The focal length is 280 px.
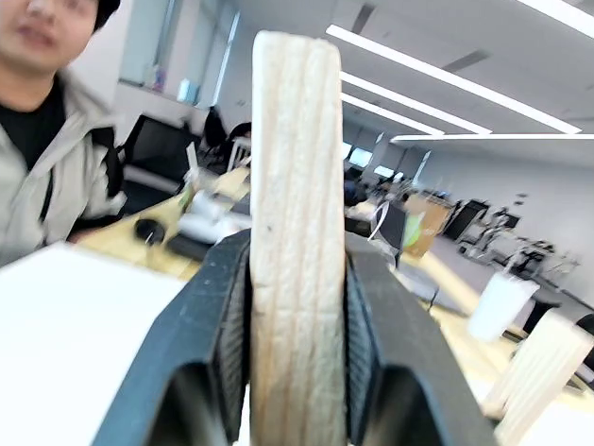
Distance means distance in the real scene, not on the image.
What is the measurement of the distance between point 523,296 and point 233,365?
0.87 meters

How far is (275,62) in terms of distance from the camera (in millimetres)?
78

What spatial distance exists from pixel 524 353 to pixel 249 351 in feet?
0.99

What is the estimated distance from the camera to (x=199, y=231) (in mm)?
607

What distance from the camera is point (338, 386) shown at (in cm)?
6.6

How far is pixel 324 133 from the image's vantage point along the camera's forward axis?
0.08 metres

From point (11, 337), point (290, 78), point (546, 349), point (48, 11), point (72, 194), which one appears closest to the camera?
point (290, 78)

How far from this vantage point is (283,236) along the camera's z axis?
70 mm

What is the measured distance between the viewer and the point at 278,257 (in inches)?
2.71

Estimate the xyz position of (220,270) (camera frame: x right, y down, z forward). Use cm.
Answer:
(-1.8, 1.1, 6.9)

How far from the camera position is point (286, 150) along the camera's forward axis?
0.07 meters

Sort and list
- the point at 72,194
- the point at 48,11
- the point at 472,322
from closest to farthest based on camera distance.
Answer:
the point at 48,11
the point at 72,194
the point at 472,322

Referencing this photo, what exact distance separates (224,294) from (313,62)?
65mm

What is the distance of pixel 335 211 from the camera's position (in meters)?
0.07

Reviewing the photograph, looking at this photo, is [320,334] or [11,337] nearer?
[320,334]

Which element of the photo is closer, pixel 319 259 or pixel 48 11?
pixel 319 259

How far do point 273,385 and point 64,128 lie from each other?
0.62m

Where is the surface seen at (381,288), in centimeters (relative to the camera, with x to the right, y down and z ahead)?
(1.9, 1.4, 6.2)

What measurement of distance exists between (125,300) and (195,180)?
412 mm

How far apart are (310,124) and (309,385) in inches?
2.56

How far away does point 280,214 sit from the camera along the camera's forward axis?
71 millimetres

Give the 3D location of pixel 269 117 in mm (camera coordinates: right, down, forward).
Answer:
(-7, -28, 76)
